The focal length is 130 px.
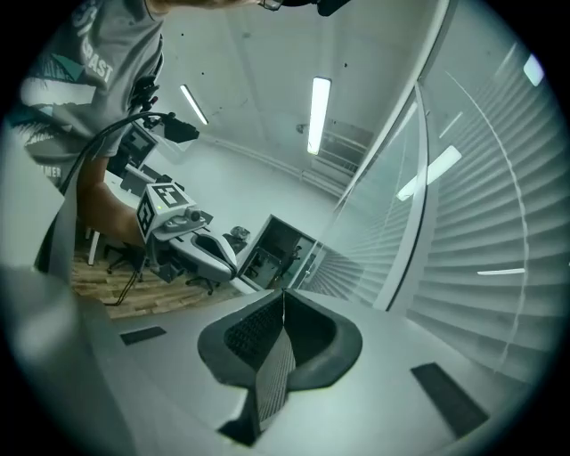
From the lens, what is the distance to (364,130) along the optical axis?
6.722 ft

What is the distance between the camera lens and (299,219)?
326.0 cm

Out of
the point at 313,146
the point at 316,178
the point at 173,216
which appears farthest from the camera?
the point at 316,178

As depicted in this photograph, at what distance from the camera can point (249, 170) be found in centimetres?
362.5

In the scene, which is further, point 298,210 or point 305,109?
point 298,210

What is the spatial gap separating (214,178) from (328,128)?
335.3cm

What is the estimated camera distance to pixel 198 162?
3.840 meters

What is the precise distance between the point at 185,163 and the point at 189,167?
0.347 meters

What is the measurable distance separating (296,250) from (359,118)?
10.397 feet

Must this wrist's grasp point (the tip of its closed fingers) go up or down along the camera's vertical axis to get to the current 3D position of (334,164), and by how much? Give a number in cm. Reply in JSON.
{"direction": "up", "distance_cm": 128.3}

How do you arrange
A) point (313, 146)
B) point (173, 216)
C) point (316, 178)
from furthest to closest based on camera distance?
point (316, 178)
point (313, 146)
point (173, 216)

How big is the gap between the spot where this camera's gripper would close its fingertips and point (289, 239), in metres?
3.235

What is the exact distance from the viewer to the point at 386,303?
0.167 m

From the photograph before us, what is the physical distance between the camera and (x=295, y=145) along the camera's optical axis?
318.3 cm

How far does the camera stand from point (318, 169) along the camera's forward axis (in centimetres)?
294.1

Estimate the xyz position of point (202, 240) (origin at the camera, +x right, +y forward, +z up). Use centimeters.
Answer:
(-14.0, 20.8, -2.8)

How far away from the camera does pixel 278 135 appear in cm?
316.2

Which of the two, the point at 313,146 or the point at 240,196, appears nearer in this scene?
the point at 313,146

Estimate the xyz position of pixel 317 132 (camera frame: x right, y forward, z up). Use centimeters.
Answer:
(48.6, 172.9, 134.9)

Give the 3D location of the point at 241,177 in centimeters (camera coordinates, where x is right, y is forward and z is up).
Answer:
(-121.1, 359.9, 130.2)

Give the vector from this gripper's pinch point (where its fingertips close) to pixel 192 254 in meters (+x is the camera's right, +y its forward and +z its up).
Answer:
(-0.120, 0.056, 0.011)

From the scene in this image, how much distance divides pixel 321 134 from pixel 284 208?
1951 mm

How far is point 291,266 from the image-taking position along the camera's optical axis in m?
3.254

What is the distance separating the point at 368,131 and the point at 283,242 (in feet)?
10.022

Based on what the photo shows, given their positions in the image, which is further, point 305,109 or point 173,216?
point 305,109

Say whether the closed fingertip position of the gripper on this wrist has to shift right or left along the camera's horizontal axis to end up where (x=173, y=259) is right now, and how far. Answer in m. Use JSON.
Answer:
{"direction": "left", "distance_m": 0.165}

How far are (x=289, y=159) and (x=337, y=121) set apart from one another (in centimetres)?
163.3
